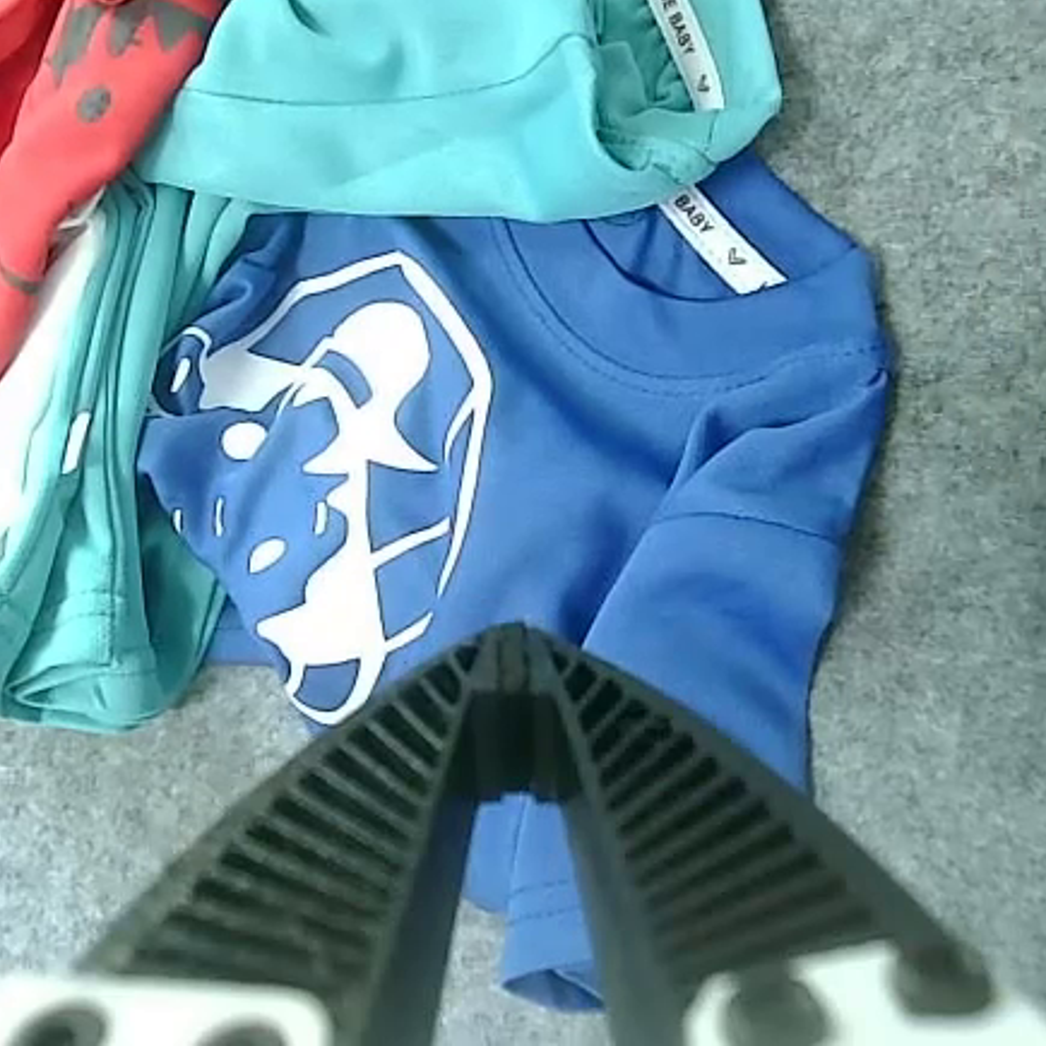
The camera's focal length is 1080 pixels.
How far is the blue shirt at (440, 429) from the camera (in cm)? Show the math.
True size ≈ 18.4 cm
Edges: (156, 395), (863, 480)
Size in pixels = √((863 − 156)² + (480 − 395)²) = 712 px
Distance = focal length × true size / size in pixels = 1080 × 18.4 / 712 = 27.9 cm
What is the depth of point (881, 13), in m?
0.268
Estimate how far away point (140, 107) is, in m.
0.280
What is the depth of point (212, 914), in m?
0.083
